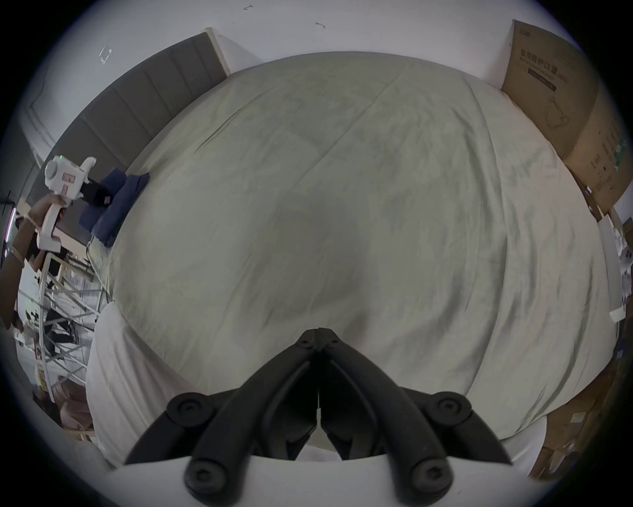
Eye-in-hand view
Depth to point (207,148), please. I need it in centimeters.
26.8 cm.
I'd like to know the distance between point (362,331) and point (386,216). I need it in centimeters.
10.2 cm.
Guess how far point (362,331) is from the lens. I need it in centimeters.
13.1 cm.
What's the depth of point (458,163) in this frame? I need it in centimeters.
17.2 cm.
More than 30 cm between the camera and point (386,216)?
No.
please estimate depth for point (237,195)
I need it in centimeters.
20.3 cm.
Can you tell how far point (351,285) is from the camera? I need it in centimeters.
14.5 cm.
